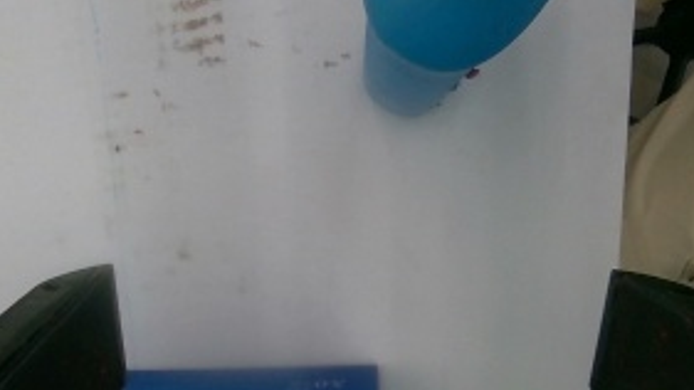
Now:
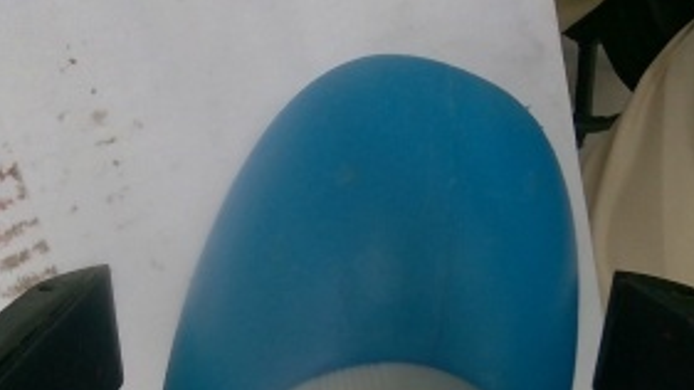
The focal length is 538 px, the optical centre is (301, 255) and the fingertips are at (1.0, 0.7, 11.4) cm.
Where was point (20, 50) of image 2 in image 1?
out of view
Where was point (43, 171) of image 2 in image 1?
out of view
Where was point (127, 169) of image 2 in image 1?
out of view
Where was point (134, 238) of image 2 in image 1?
[285, 25]
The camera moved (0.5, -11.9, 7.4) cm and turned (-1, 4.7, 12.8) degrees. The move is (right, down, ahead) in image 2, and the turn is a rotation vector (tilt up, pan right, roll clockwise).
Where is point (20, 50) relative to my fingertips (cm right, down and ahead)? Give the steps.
In image 1: out of view, so can't triangulate
Depth by eye ≈ 20.6 cm
Right of the camera = (x - centre x) * depth / focal length = (20 - 301) * 20.6 / 538 = -10.8 cm
Down from the camera = (y - centre y) * depth / focal length = (50 - 255) * 20.6 / 538 = -7.8 cm
From the fingertips = (right, down, depth) - fingertips = (-10.8, -7.8, 20.6) - (1.0, 0.7, 11.4) = (-11.8, -8.5, 9.2) cm
Between the fingers? no
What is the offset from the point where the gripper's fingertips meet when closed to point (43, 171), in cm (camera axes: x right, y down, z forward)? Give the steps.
In image 1: out of view, so can't triangulate
Depth by eye ≈ 21.4 cm
Right of the camera = (x - centre x) * depth / focal length = (43 - 301) * 21.4 / 538 = -10.3 cm
Down from the camera = (y - centre y) * depth / focal length = (171 - 255) * 21.4 / 538 = -3.3 cm
From the fingertips = (right, down, depth) - fingertips = (-10.3, -3.3, 21.4) - (1.0, 0.7, 11.4) = (-11.3, -4.0, 10.0) cm
Between the fingers? no
